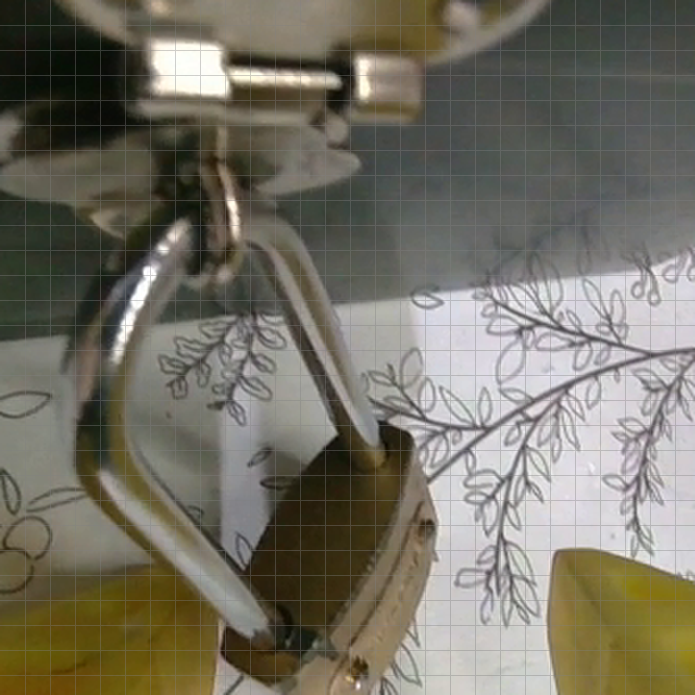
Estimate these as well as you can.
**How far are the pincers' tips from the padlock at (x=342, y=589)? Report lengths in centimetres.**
1.3 centimetres

